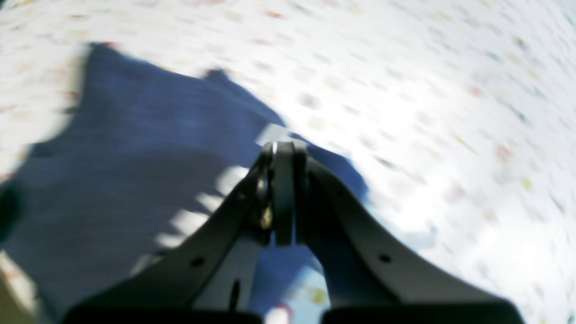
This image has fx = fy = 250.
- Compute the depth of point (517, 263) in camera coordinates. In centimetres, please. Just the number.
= 19.7
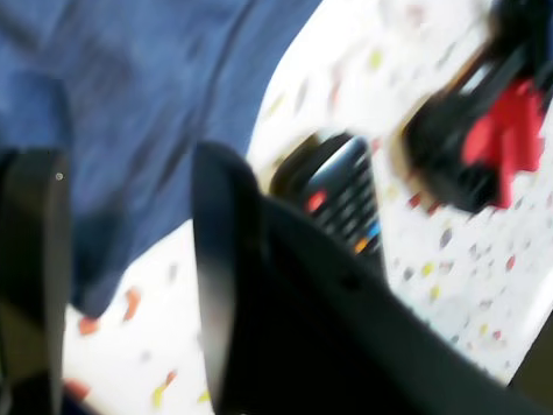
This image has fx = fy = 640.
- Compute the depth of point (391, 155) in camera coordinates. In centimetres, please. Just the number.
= 32.7
